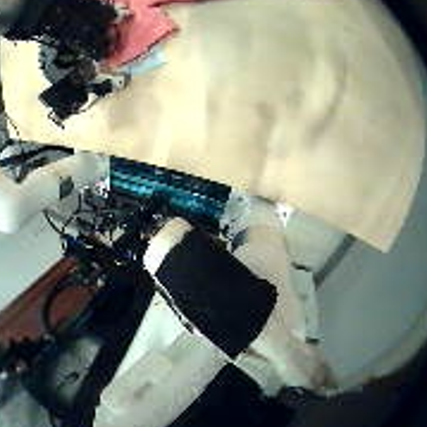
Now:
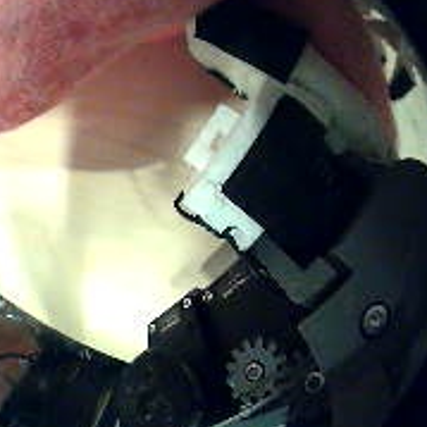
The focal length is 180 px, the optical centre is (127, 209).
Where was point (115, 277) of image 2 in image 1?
[227, 92]
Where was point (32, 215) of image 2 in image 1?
[185, 71]
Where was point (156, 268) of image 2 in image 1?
[244, 83]
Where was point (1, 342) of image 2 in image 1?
[63, 284]
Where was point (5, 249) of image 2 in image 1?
[157, 100]
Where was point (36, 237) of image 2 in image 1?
[185, 82]
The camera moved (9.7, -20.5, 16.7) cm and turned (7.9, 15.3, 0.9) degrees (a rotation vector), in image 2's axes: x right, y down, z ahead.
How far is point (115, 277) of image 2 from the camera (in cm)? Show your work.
In image 1: (227, 92)
Lens distortion: too large to triangulate
Depth by eye ≈ 12.6 cm
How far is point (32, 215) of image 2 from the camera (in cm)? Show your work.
In image 1: (185, 71)
Lens distortion: too large to triangulate
Depth by eye ≈ 13.0 cm
